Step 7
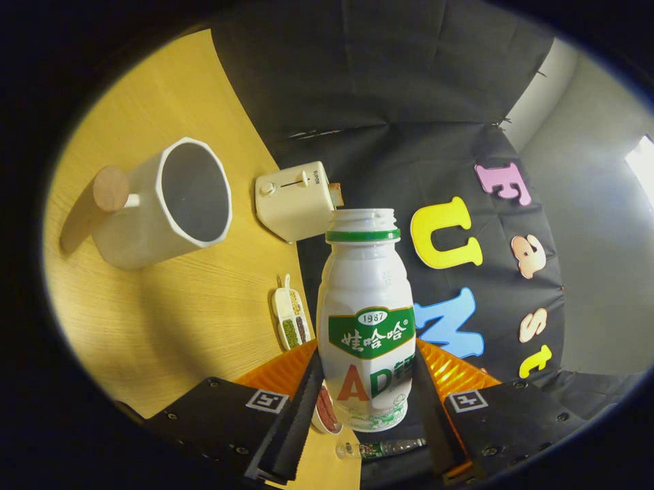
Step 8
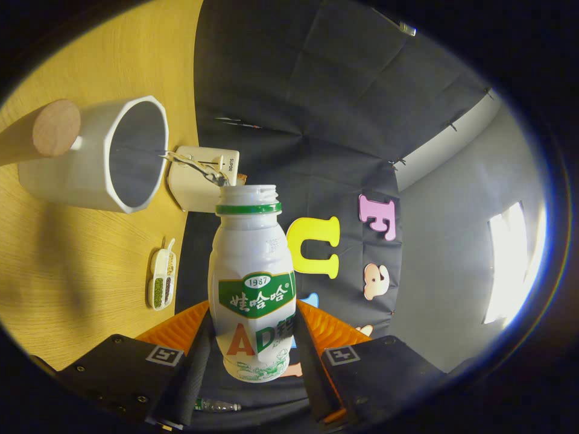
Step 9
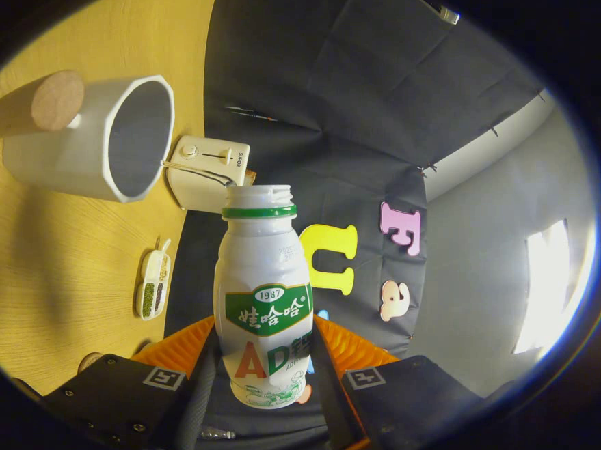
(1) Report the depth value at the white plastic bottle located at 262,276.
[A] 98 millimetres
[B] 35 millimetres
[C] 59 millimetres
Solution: A
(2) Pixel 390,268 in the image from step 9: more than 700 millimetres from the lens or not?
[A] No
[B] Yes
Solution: B
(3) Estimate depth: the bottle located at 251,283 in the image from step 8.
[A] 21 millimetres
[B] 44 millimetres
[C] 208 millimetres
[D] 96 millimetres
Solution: D
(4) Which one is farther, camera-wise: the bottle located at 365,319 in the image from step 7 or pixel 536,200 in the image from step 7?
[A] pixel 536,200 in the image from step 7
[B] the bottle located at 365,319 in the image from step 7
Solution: A
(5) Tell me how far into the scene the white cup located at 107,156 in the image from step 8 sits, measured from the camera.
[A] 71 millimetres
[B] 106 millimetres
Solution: A
